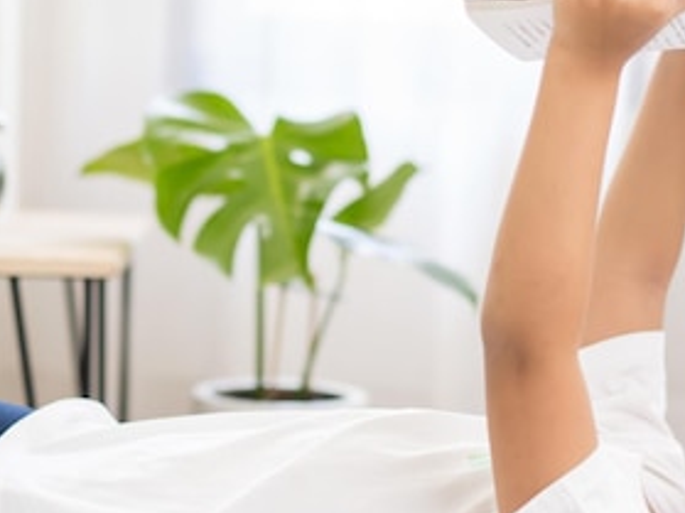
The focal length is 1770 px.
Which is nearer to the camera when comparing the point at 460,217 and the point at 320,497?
the point at 320,497

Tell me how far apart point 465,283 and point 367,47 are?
0.53m

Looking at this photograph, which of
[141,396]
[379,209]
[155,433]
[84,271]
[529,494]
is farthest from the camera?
[141,396]

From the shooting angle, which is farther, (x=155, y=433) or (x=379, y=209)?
(x=379, y=209)

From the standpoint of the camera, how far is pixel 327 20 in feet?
9.24

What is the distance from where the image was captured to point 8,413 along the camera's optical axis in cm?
146

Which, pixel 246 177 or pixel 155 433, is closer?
pixel 155 433

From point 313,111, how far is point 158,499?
160 cm

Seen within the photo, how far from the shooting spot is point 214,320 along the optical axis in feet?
9.47

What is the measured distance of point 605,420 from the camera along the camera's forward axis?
1419 mm

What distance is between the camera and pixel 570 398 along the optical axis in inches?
45.0

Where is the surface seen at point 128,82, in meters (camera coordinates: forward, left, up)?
(2.86, 0.34, 0.28)

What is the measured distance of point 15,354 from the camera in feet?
9.61

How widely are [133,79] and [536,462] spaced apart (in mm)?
1832

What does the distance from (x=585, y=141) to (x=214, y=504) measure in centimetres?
39

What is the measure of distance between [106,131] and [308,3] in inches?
15.2

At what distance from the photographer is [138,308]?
115 inches

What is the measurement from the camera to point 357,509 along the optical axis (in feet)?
4.18

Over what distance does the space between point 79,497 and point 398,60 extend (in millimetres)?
1628

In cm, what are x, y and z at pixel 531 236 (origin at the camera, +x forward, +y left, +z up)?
(113, -12, 1)

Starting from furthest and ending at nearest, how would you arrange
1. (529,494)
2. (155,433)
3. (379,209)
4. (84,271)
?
(379,209)
(84,271)
(155,433)
(529,494)

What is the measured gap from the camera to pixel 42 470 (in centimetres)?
132

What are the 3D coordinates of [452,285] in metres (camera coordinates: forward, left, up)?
(2.43, -0.15, -0.04)
